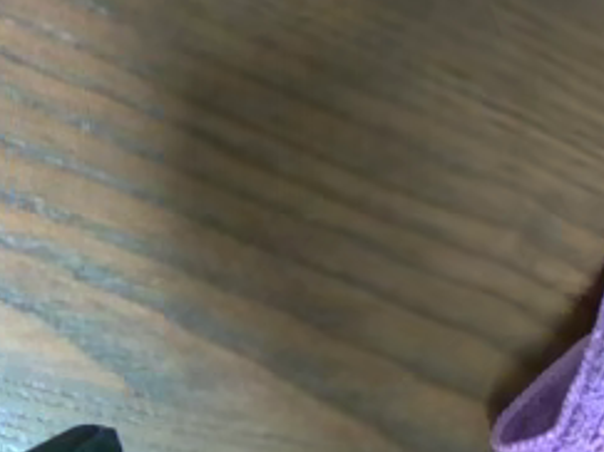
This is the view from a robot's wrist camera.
Prompt: Compute the depth of the spot at pixel (98, 396) in camera coordinates.
A. 21.3 cm
B. 30.0 cm
Response: A

Prompt: Compute the depth of the spot at pixel (58, 326) in camera coordinates.
A. 12.6 cm
B. 21.2 cm
Response: B

Prompt: Compute the depth of the spot at pixel (292, 177) in camera coordinates.
A. 32.4 cm
B. 47.2 cm
C. 15.3 cm
D. 22.3 cm
Response: D

Prompt: Compute the depth of the spot at pixel (528, 78) in camera coordinates.
A. 23.6 cm
B. 11.4 cm
Response: A

Prompt: Compute the depth of the spot at pixel (388, 70) in camera coordinates.
A. 22.8 cm
B. 40.9 cm
C. 73.3 cm
Response: A

